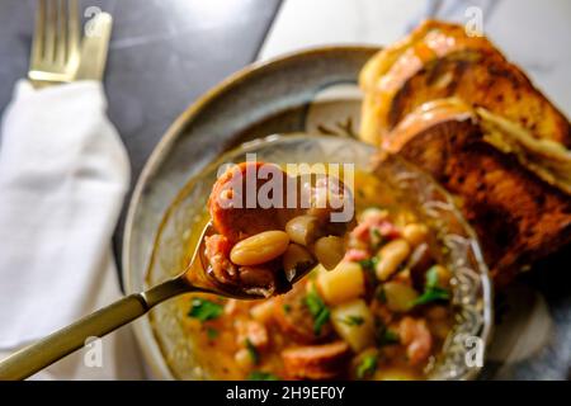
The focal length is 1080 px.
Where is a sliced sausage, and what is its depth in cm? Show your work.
Position in the image: (237, 202)
Edges: (239, 164), (244, 237)
Apparent size = √((244 − 239)² + (237 − 164)²) = 73 px
True size ≈ 2.3 cm
Distance from the camera = focal length × true size / apparent size = 1080 × 2.3 / 73 = 34.0 cm
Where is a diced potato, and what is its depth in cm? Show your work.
Position in the image: (354, 324)
Edges: (343, 303), (367, 347)
Apparent size = √((367 − 343)² + (347 − 303)²) = 50 px
True size ≈ 2.1 cm
Distance from the camera = focal length × true size / apparent size = 1080 × 2.1 / 50 = 45.4 cm
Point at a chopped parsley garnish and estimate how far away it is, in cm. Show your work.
Position in the image: (317, 311)
Edges: (311, 291), (320, 333)
Apparent size = √((320 − 311)² + (333 − 291)²) = 43 px
True size ≈ 1.8 cm
Distance from the camera = focal length × true size / apparent size = 1080 × 1.8 / 43 = 45.2 cm
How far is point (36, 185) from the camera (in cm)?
49.1
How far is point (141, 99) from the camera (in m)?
0.54
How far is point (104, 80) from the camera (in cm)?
53.6
